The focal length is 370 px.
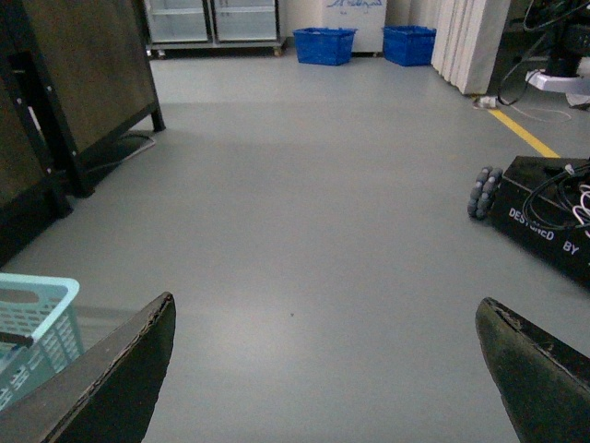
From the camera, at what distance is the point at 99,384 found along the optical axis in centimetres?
6.6

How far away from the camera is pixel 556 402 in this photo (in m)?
0.07

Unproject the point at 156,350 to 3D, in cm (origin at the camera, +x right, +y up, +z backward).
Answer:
(-3.2, -2.9, -8.5)

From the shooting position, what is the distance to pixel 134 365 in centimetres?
7.6

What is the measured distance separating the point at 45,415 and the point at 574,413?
94 mm

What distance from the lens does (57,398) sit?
63mm

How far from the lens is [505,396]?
0.09 metres

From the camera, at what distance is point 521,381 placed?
0.08 m

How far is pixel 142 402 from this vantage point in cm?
8.1

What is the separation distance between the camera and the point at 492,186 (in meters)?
1.01

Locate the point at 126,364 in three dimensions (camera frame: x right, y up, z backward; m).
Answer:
(-0.034, -0.028, -0.074)

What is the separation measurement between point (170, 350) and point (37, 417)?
0.119 ft

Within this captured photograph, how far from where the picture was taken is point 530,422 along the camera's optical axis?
0.261 feet

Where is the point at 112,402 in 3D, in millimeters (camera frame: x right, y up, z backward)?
(-35, -34, -71)
